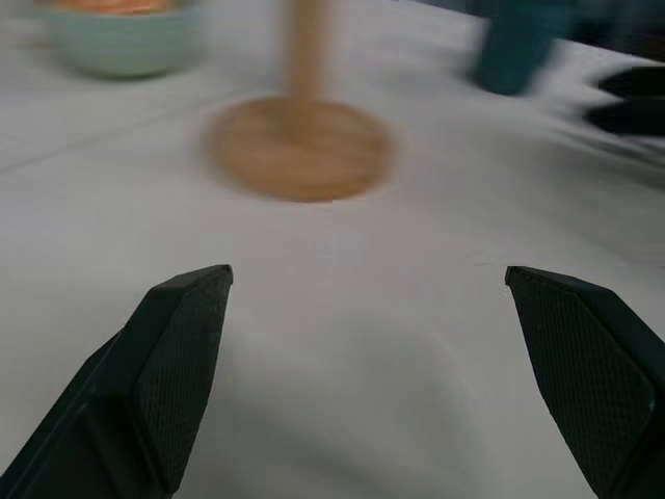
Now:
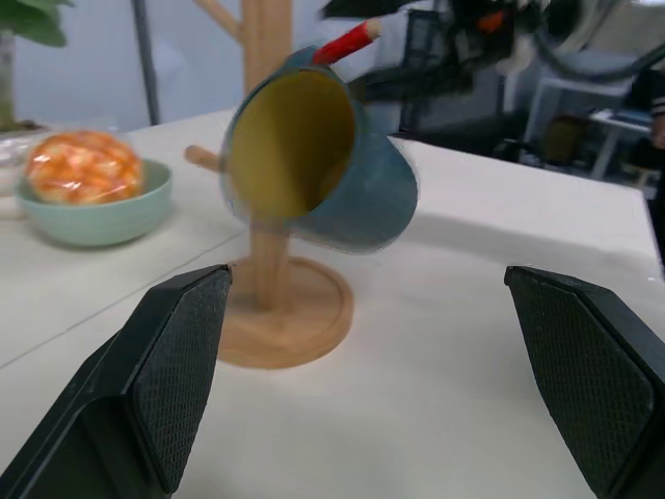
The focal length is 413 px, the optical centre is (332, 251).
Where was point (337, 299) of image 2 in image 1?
[376, 145]
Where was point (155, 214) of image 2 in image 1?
[182, 46]
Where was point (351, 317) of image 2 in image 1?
[390, 165]
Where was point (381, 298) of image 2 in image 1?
[426, 155]
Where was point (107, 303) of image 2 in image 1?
[124, 127]
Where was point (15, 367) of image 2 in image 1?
[24, 172]
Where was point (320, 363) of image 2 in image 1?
[350, 204]
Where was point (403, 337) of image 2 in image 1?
[447, 192]
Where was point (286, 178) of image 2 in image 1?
out of view
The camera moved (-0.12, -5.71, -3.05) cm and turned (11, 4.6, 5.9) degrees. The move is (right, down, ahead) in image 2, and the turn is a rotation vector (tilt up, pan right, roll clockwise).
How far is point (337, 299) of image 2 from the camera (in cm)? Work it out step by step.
Match in image 1: (376, 145)
Lens distortion: small
Without the rotation = (376, 145) rotated by (-11, -4.6, -5.9) degrees = (335, 225)
Parallax in y = 225 - 299 = -74 px
Pixels from centre = 225 - 251 = -26 px
Depth = (focal length × move down - pixels from centre × move ahead) / parallax = (413 × (-5.71) - (-26) × (-3.05)) / (-74) = (-2358.23 - 79.3) / (-74) = -2437.53 / (-74) = 32.9 cm
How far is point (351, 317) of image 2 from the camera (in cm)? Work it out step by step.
Match in image 1: (390, 165)
Lens distortion: small
Without the rotation = (390, 165) rotated by (-11, -4.6, -5.9) degrees = (351, 242)
Parallax in y = 242 - 317 = -75 px
Pixels from centre = 242 - 251 = -9 px
Depth = (focal length × move down - pixels from centre × move ahead) / parallax = (413 × (-5.71) - (-9) × (-3.05)) / (-75) = (-2358.23 - 27.45) / (-75) = -2385.68 / (-75) = 31.8 cm
